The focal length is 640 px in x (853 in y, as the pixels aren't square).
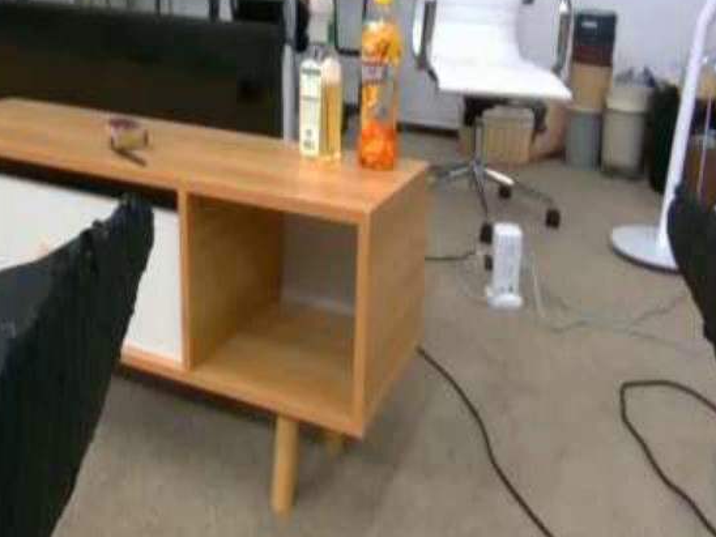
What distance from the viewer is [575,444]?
1176 mm

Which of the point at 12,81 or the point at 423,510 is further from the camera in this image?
the point at 12,81

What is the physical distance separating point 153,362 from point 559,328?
1008 mm

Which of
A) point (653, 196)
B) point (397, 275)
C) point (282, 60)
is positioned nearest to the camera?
point (397, 275)

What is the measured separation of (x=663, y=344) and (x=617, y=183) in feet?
4.66

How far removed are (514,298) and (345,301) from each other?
64.8 centimetres

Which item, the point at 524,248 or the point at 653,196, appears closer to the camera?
the point at 524,248

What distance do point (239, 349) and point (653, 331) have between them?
108.7 centimetres

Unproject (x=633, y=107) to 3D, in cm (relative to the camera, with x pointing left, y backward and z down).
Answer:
(-125.9, -287.1, -55.4)

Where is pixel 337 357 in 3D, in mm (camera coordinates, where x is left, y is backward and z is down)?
(32, -1029, 105)

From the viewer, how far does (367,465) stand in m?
1.09

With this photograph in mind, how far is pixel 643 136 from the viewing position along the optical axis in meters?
2.92

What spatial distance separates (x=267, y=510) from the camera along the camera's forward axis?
98.5 centimetres

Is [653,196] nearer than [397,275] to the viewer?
No

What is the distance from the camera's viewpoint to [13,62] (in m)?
1.37

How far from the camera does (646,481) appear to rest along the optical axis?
109.3 centimetres

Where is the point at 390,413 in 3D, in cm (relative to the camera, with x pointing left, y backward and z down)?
(-6.2, -121.9, 20.4)

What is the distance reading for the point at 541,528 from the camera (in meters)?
0.99

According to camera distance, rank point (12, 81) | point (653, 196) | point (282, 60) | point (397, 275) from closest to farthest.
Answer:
point (397, 275) → point (282, 60) → point (12, 81) → point (653, 196)

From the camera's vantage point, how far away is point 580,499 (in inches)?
41.19

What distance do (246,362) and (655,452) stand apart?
0.75 m

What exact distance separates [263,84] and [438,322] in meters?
0.66

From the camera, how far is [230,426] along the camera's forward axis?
3.794 ft
